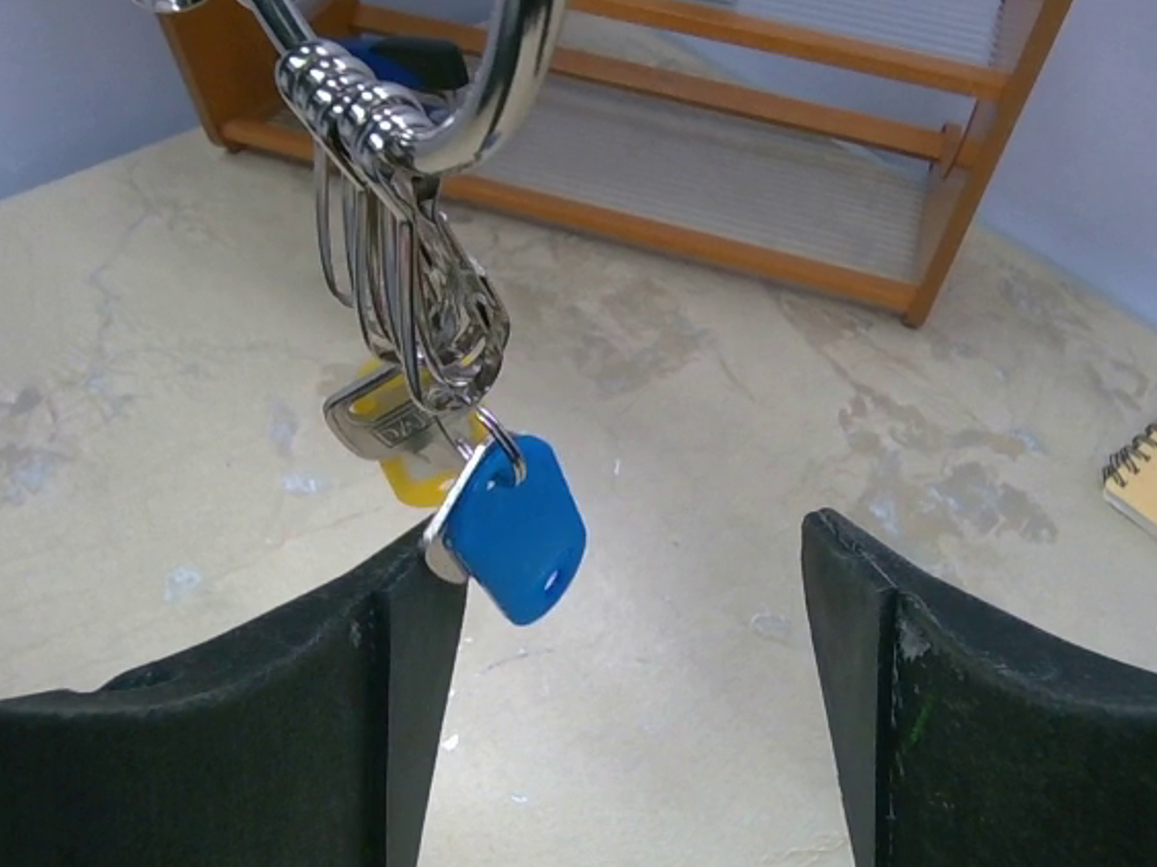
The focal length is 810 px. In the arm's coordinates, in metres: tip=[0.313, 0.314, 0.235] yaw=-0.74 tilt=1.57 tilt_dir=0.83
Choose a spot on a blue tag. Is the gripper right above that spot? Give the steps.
Blue tag: at (514, 537)
Going straight down, the gripper lands at: (616, 824)
Gap right in the image ≈ -0.020 m
Gap up in the image ≈ -0.010 m, after correcting for the viewing angle (in raw pixels, the point is above the landing spot)
Image right, in the arm's axes = (cos(yaw), sin(yaw)) = (cos(-0.74), sin(-0.74)) = (0.738, -0.674)
Image up, in the arm's axes = (-sin(yaw), cos(yaw)) = (0.674, 0.738)
Move = gap right × image right + gap up × image up = -0.020 × (0.738, -0.674) + (-0.010) × (0.674, 0.738) = (-0.022, 0.006) m
New position = tip + move = (0.313, 0.314) + (-0.022, 0.006) = (0.291, 0.320) m
Distance to move = √((-0.022)² + 0.006²) = 0.023 m
Lined up (within 0.02 m)? 0.023 ≥ 0.02, so no
